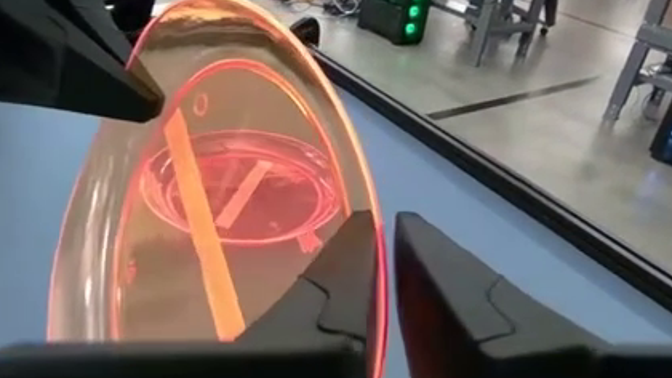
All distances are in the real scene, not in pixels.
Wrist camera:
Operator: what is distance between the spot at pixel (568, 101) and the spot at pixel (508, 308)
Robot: 126.1 inches
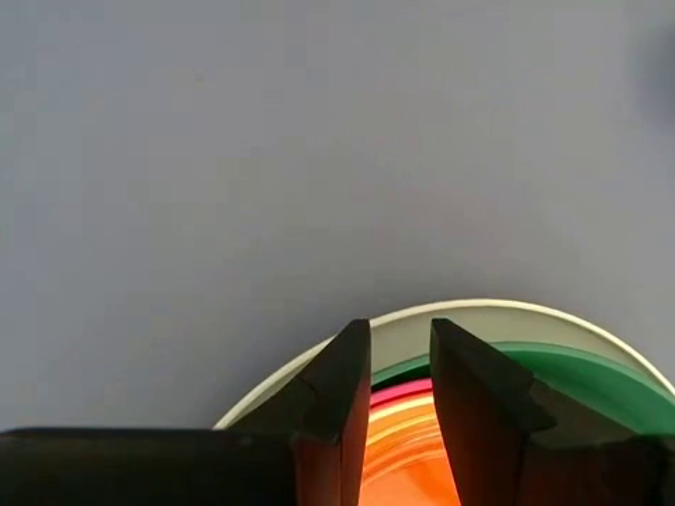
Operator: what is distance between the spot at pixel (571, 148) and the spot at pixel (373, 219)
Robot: 4.2 inches
